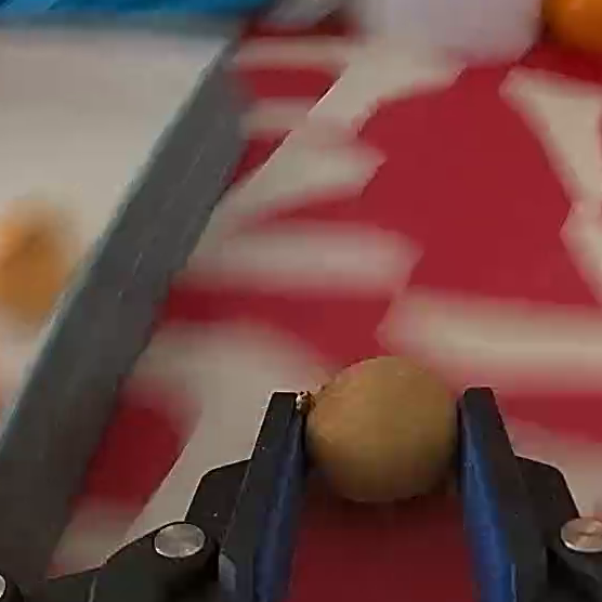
How wide must the gripper open to fit around the kiwi at pixel [381, 442] in cm? Digits only.
2.4
Give the depth of the tray at pixel [135, 266] relative to the camera. [cm] Digits only.
12.6
